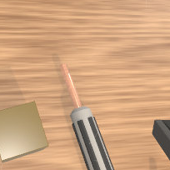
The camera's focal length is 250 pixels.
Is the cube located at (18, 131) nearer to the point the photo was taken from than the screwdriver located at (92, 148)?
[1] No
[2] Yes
2
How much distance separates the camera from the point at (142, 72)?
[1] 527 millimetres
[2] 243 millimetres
2
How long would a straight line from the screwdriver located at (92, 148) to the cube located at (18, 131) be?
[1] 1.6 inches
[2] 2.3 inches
2
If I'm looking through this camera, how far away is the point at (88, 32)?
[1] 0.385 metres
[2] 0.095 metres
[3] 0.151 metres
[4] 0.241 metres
4
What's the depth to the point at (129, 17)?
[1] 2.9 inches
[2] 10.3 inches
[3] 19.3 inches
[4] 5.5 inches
2
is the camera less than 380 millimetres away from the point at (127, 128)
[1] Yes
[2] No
1
